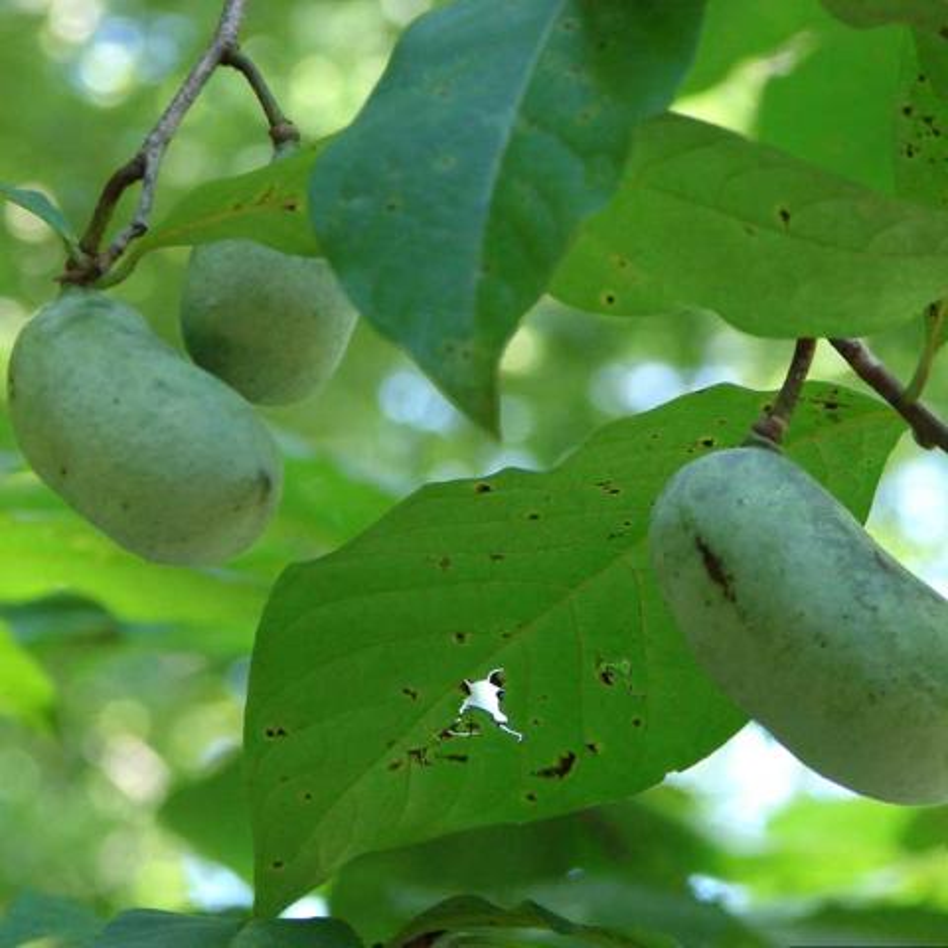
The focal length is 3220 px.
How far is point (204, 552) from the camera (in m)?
0.825
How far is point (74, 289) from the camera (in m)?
0.867
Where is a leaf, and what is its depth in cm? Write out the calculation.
Position in the image: (512, 617)
Opposite edges: (251, 806), (873, 403)
Size in pixels = sqrt((873 - 251)^2 + (806 - 403)^2) = 741 px
True size: about 21.4 cm
Depth = focal length * true size / size in pixels = 3220 * 21.4 / 741 = 93.0 cm
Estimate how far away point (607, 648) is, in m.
0.934
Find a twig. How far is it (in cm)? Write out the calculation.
Position in the image: (787, 395)
Opposite edges: (765, 439), (812, 340)
Size in pixels = sqrt((812 - 765)^2 + (439 - 340)^2) = 110 px
True size: about 2.9 cm
Depth = focal length * true size / size in pixels = 3220 * 2.9 / 110 = 84.9 cm
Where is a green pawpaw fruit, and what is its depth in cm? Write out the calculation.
Position in the image: (139, 433)
Opposite edges: (24, 328), (253, 540)
Size in pixels = sqrt((253 - 24)^2 + (540 - 328)^2) = 312 px
True size: about 7.9 cm
Depth = focal length * true size / size in pixels = 3220 * 7.9 / 312 = 81.5 cm
